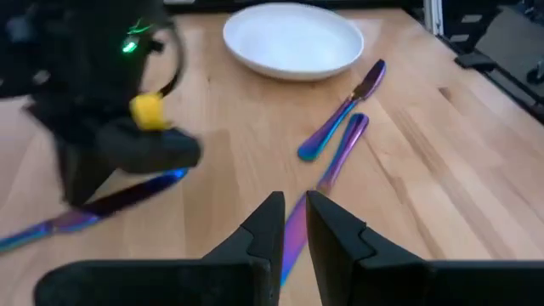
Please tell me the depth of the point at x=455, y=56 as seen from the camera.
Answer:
about 0.42 m
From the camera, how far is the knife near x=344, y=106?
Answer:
about 0.32 m
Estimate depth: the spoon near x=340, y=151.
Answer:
about 0.28 m
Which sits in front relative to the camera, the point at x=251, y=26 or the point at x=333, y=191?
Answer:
the point at x=333, y=191
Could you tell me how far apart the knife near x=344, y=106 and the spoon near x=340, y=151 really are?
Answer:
about 0.07 m
